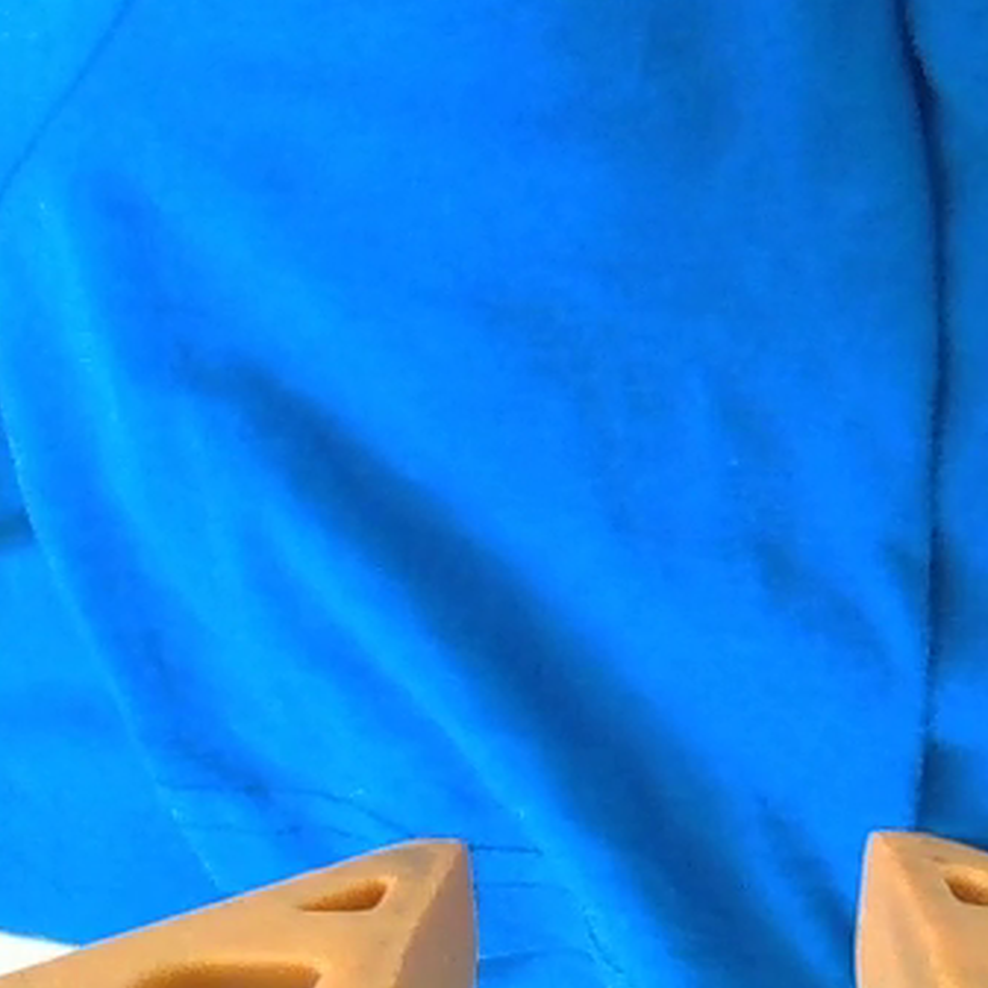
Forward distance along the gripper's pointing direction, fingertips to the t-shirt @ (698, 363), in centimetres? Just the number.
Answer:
6.5
